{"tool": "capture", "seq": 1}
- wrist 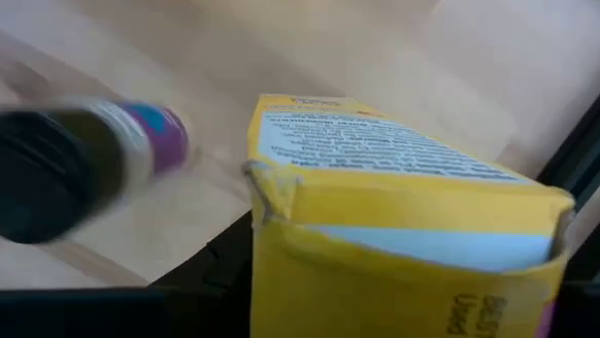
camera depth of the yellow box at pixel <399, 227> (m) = 0.049
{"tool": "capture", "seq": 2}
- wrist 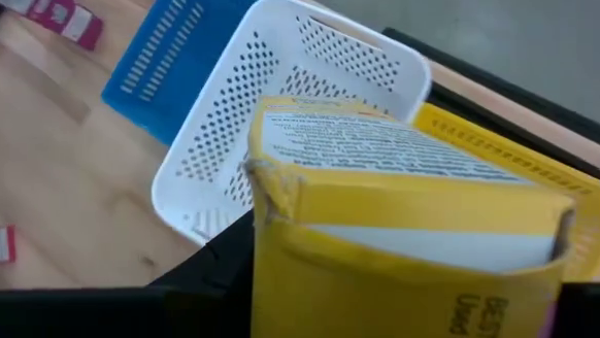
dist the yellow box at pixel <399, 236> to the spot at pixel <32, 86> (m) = 0.514
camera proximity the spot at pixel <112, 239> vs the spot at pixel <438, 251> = spot at pixel <438, 251>
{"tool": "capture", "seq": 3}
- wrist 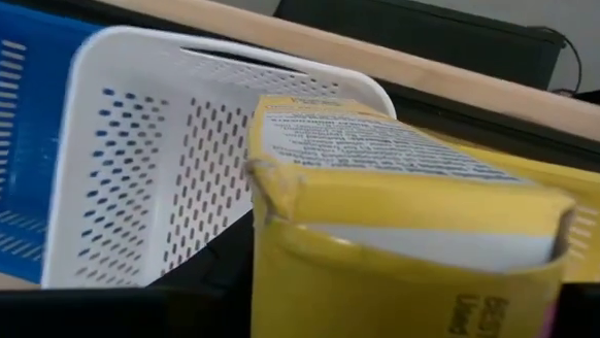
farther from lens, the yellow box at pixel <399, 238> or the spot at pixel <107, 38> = spot at pixel <107, 38>
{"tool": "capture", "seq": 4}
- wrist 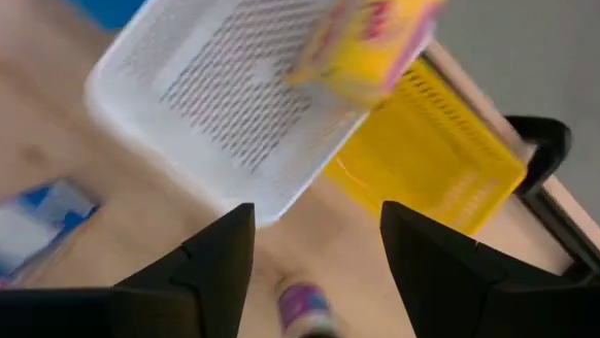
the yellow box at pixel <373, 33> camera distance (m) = 0.174
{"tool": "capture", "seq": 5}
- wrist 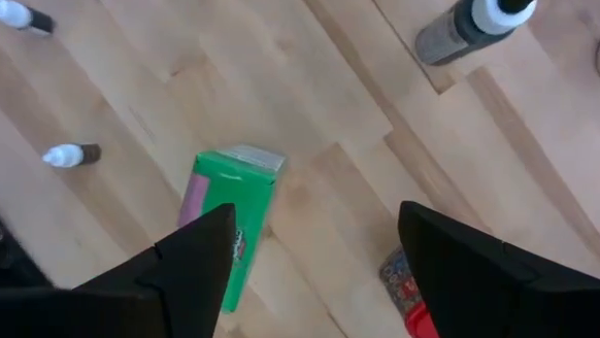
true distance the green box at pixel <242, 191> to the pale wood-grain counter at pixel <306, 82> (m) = 0.145
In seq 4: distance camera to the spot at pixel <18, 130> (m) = 0.274
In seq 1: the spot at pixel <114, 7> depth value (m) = 0.196
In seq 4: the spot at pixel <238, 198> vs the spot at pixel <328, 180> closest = spot at pixel <238, 198>
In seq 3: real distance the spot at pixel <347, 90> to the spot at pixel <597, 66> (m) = 0.943
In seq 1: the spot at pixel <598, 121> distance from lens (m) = 0.201
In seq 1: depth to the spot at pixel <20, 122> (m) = 0.100
